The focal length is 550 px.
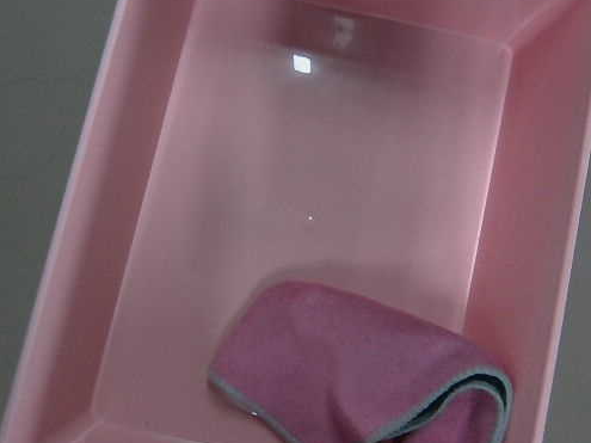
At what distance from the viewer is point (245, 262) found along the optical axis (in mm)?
356

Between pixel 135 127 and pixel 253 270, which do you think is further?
pixel 253 270

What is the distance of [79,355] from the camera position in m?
0.316

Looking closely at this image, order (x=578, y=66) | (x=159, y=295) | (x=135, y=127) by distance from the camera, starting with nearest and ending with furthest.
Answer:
1. (x=578, y=66)
2. (x=135, y=127)
3. (x=159, y=295)

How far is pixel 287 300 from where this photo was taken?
0.332 m

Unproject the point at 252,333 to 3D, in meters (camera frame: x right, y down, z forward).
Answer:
(-0.026, 0.067, 0.332)

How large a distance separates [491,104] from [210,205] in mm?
198

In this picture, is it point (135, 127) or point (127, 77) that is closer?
point (127, 77)

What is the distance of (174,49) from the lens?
0.358 meters

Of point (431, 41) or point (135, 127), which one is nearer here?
point (135, 127)

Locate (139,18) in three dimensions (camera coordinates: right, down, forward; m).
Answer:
(-0.086, -0.112, 0.300)

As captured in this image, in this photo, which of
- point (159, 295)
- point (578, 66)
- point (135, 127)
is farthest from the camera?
point (159, 295)

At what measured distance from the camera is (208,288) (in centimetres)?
35.4

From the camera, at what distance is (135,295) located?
0.354m

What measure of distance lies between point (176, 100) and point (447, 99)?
18.0 cm

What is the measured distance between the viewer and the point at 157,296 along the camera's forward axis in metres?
0.353

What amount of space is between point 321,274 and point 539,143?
0.493ft

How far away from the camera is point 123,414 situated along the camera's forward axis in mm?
346

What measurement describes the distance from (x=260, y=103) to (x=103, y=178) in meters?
0.118

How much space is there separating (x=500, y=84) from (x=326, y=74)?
0.117 metres

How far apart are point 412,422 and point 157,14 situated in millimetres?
272

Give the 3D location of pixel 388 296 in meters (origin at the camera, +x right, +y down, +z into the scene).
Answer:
(0.060, 0.048, 0.357)

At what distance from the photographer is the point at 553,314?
0.263 metres
